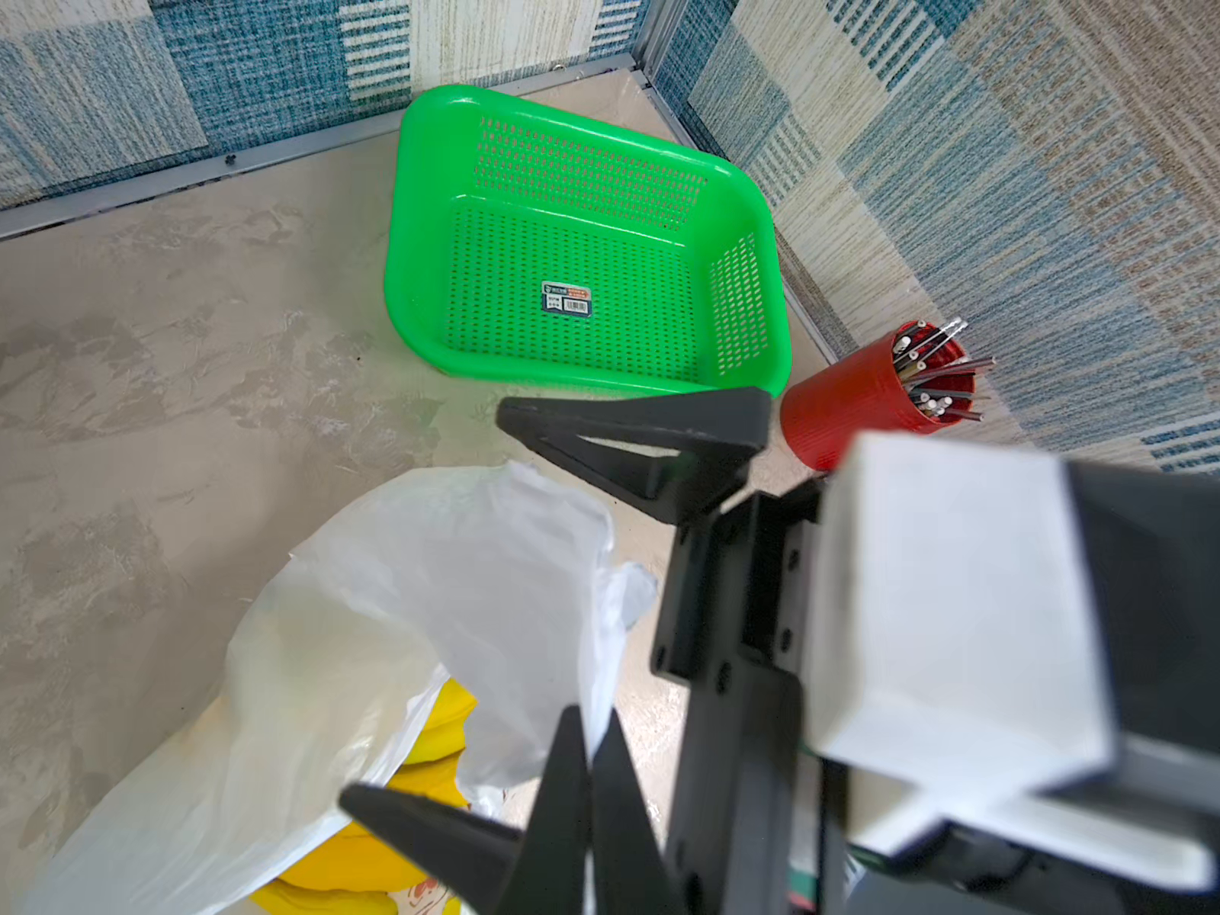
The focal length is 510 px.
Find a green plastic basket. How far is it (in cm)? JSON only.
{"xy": [582, 255], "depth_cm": 57.2}
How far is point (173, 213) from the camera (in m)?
0.449
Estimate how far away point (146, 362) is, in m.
0.410
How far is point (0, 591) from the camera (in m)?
0.344
